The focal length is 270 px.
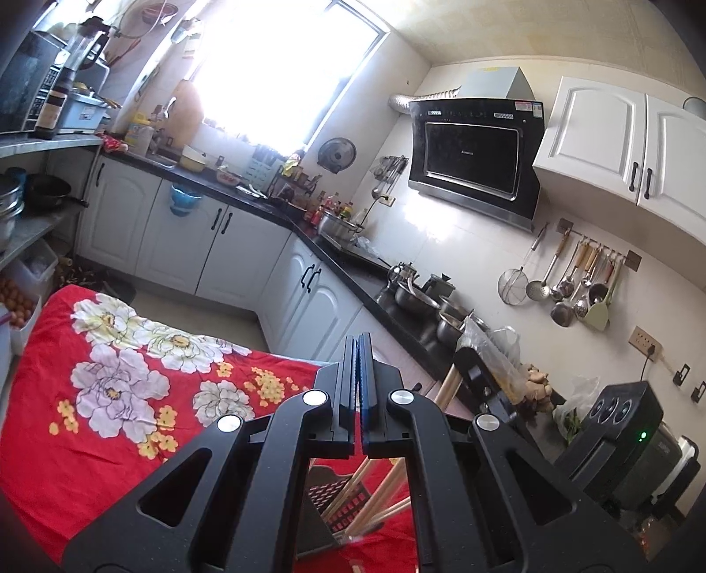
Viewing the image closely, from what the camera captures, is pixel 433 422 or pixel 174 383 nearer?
pixel 433 422

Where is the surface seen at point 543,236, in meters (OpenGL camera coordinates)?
(0.852, 0.196, -0.984)

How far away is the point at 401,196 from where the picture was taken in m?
1.792

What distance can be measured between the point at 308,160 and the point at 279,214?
2.189 feet

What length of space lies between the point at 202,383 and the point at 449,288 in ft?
3.599

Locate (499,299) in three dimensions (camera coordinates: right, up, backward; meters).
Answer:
(0.657, -0.085, -1.093)

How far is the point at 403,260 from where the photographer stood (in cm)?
161.9

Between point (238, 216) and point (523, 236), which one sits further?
point (238, 216)

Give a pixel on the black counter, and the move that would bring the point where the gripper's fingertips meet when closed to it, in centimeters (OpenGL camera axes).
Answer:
[353,255], offset (0.3, 15.0, -111.6)

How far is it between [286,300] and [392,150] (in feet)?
4.877

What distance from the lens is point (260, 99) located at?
1.606 m

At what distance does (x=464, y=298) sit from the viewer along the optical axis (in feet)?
4.051

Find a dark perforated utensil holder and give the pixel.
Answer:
[316,530]

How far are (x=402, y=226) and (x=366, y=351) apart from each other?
168.4cm

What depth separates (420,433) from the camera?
0.060 meters

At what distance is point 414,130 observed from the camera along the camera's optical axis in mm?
1483

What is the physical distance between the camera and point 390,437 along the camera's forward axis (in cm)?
6.5

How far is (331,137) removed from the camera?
1923 millimetres

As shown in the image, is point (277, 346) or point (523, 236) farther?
point (277, 346)
